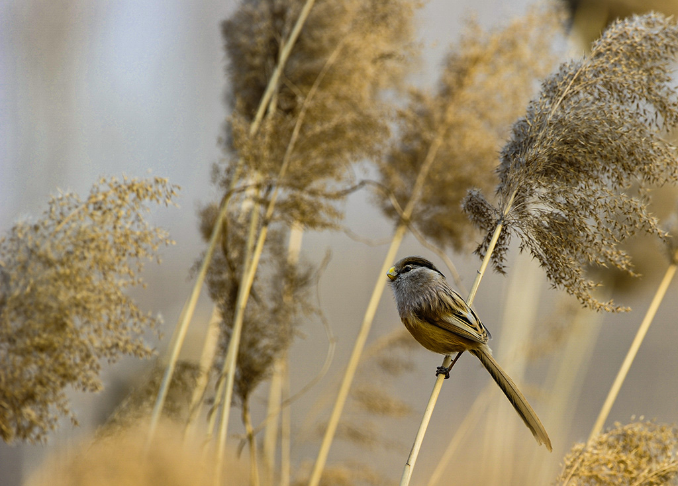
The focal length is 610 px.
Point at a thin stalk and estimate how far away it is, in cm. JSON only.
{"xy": [235, 341], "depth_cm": 55.4}
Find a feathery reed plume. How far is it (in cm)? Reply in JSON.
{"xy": [147, 396], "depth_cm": 62.5}
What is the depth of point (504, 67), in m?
0.707
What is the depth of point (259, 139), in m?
0.583
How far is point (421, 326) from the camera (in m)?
0.356
